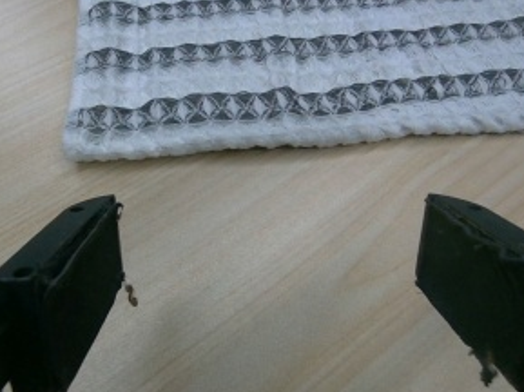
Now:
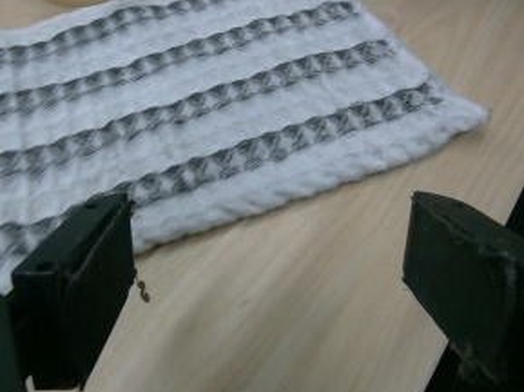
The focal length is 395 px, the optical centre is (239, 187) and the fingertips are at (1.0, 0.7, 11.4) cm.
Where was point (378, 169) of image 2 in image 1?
out of view
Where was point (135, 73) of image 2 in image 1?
[375, 1]
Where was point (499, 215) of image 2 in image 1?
out of view
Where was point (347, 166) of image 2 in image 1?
out of view
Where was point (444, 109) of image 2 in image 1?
out of view
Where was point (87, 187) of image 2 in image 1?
[347, 78]
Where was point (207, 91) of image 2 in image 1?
[447, 27]
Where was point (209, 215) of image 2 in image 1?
[460, 120]
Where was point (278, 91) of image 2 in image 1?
[516, 39]
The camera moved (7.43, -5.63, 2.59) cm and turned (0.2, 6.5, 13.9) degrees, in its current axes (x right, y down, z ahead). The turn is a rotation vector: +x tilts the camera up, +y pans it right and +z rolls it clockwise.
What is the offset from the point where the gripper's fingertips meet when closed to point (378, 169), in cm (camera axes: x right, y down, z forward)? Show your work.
In image 1: out of view, so can't triangulate
Estimated depth ≈ 15.4 cm
Right of the camera = (x - centre x) × depth / focal length = (378 - 239) × 15.4 / 395 = 5.4 cm
Down from the camera = (y - centre y) × depth / focal length = (169 - 187) × 15.4 / 395 = -0.7 cm
From the fingertips = (right, down, depth) - fingertips = (5.4, -0.7, 15.4) - (1.0, 0.7, 11.4) = (4.4, -1.4, 4.0) cm
Is that point where the fingertips would close? no
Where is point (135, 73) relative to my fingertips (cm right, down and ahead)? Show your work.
In image 1: (375, 1)
Lens distortion: small
With the camera's turn undone = (375, 1) rotated by (-0.2, -6.5, -13.9) degrees = (280, -14)
Shift in x = 280 - 135 = 145 px
Pixels from centre = 280 - 239 = 41 px
Depth = (focal length × move right - pixels from centre × move ahead) / shift = (395 × 7.43 - 41 × 2.59) / 145 = (2934.85 - 106.19) / 145 = 2828.66 / 145 = 19.5 cm
Right of the camera = (x - centre x) × depth / focal length = (135 - 239) × 19.5 / 395 = -5.1 cm
Down from the camera = (y - centre y) × depth / focal length = (73 - 187) × 19.5 / 395 = -5.6 cm
From the fingertips = (right, down, depth) - fingertips = (-5.1, -5.6, 19.5) - (1.0, 0.7, 11.4) = (-6.1, -6.3, 8.1) cm
Is that point where the fingertips would close? no
